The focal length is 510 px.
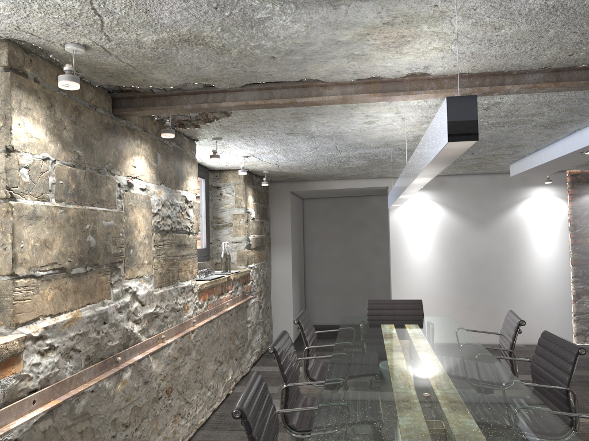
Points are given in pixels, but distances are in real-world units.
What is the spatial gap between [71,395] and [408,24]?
1.93 meters

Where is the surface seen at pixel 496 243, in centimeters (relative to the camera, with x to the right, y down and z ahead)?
(254, 29, 642)

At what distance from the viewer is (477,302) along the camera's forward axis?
253 inches

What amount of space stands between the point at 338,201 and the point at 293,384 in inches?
222

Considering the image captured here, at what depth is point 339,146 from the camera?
425 cm

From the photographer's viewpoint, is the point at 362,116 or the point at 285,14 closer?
the point at 285,14

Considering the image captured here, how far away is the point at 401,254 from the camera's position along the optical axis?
6.57 meters

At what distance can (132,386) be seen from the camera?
8.93 feet

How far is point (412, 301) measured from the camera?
14.5ft

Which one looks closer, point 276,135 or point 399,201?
point 399,201

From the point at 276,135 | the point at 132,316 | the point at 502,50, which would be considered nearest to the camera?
the point at 502,50

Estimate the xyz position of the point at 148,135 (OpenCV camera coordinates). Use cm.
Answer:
(-86, -50, 301)

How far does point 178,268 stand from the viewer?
3.42 meters

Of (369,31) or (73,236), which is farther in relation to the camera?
(73,236)

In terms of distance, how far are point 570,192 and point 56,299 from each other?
6.04 m

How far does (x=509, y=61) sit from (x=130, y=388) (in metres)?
2.44

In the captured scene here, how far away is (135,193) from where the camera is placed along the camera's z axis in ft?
9.24

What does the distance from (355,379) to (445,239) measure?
14.4 ft

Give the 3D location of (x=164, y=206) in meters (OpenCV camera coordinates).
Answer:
(-0.81, -0.09, 3.19)

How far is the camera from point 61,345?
209cm

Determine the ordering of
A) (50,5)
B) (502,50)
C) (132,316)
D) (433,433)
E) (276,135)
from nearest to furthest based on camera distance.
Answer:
(50,5) → (433,433) → (502,50) → (132,316) → (276,135)

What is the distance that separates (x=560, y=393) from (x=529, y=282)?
415 centimetres

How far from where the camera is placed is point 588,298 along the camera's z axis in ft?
19.0
